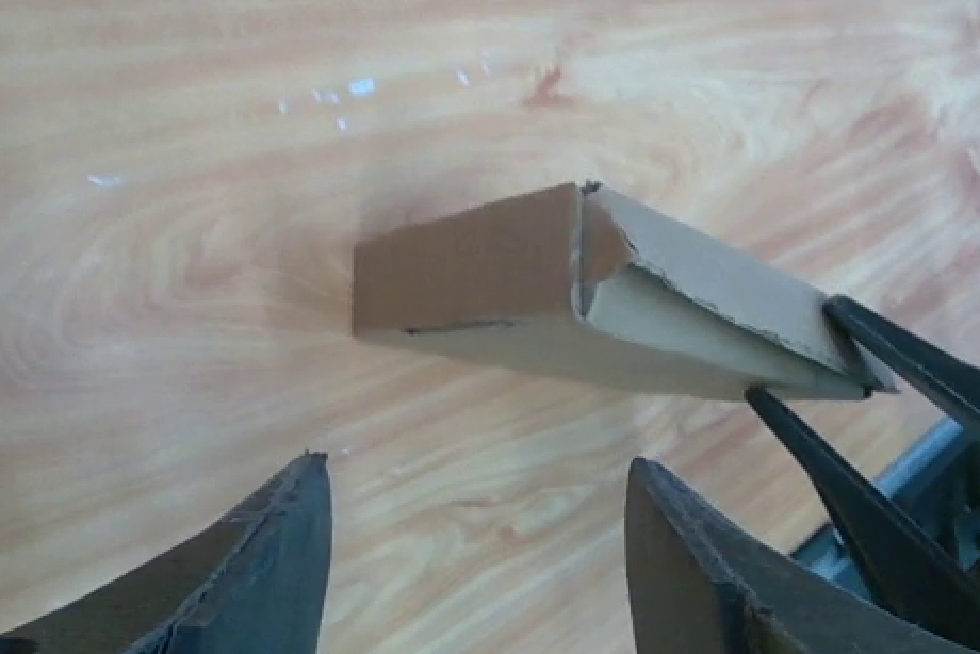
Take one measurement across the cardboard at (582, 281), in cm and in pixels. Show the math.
True span ≈ 12.6 cm
Edge pixels: (361, 243), (829, 325)
Span in the image = √((829 - 361)² + (325 - 243)²) = 475 px
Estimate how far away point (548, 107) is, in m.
0.304
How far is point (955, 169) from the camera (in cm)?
52.2
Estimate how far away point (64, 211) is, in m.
0.201
